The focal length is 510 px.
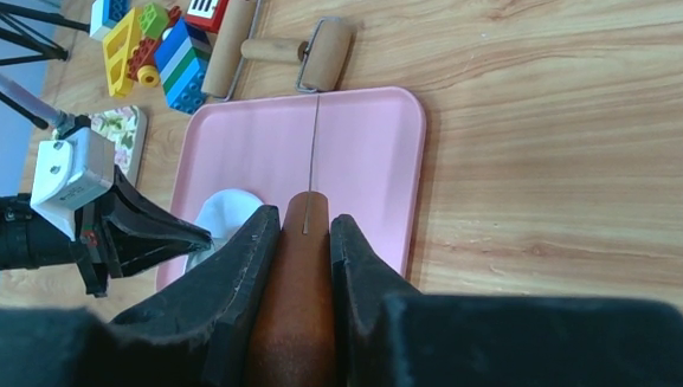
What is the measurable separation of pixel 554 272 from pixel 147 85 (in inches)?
21.29

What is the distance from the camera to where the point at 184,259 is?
53.9cm

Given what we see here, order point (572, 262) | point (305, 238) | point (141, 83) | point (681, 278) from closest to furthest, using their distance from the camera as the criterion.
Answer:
1. point (305, 238)
2. point (681, 278)
3. point (572, 262)
4. point (141, 83)

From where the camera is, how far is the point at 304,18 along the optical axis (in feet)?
1.59

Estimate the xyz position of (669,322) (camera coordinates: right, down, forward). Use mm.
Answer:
(23, 9, 36)

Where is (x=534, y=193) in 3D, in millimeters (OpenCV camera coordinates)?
(118, 0, 315)

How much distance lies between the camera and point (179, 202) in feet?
1.82

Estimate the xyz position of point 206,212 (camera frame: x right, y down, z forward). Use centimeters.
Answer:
(-13.1, 1.8, 49.0)

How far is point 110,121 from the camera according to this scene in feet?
2.33

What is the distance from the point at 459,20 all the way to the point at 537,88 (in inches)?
3.35

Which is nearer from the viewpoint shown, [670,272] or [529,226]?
[670,272]

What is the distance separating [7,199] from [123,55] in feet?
1.30

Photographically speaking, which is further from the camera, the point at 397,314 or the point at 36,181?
the point at 36,181

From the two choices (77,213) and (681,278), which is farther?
(77,213)

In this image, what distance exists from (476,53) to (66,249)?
32.9cm

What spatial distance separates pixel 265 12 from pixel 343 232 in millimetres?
465

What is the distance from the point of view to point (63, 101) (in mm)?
863

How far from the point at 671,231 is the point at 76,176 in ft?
1.11

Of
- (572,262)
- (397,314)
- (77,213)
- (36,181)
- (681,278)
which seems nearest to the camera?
(397,314)

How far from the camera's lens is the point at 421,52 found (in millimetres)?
388

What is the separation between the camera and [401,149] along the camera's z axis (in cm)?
38.0

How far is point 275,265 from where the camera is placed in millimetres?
103

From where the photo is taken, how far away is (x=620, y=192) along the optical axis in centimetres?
28.5
